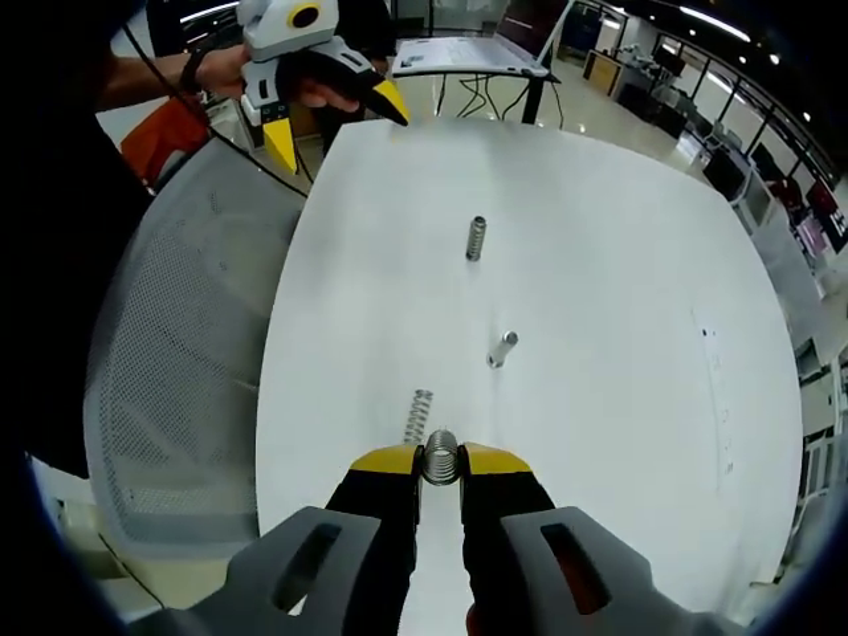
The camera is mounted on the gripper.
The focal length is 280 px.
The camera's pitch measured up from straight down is 25°.
